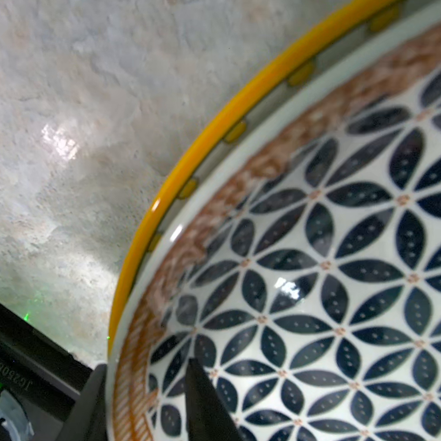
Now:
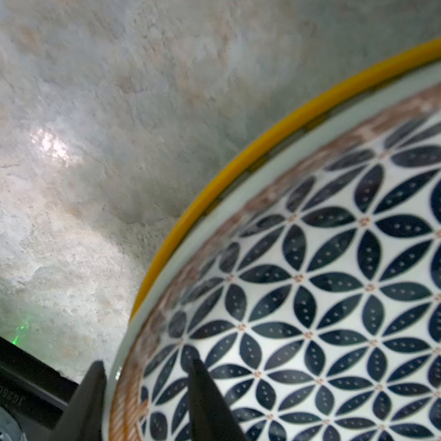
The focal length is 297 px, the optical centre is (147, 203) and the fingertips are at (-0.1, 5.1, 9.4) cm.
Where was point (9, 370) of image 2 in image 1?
[16, 349]
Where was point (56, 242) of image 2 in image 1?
[77, 196]
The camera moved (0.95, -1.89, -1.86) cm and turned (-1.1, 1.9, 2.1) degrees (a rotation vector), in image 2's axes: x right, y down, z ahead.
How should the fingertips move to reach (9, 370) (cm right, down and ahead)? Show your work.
Match in image 1: (16, 349)
Lens distortion: small, but non-square pixels can throw off triangulation
Estimated depth ~ 15.9 cm
Right of the camera ~ -7.4 cm
Down from the camera ~ 8.3 cm
From the fingertips = (right, down, depth) - fingertips = (-7.4, 8.3, 15.9) - (-0.1, 5.1, 9.4) = (-7.3, 3.2, 6.5) cm
Between the fingers? no
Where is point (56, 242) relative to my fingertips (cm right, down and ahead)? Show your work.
Match in image 1: (77, 196)
Lens distortion: small
Corrected for the turn = (77, 196) rotated by (1.1, -1.9, -2.1) degrees = (66, 193)
Parallax in y = 193 - 242 = -49 px
Pixels from centre = 193 - 203 = -10 px
Depth = (focal length * move down - pixels from centre * move ahead) / parallax = (297 * (-1.89) - (-10) * (-1.86)) / (-49) = (-561.33 - 18.6) / (-49) = -579.93 / (-49) = 11.8 cm
Right of the camera ~ -3.6 cm
Down from the camera ~ 1.4 cm
From the fingertips = (right, down, depth) - fingertips = (-3.6, 1.4, 11.8) - (-0.1, 5.1, 9.4) = (-3.5, -3.7, 2.4) cm
Between the fingers? no
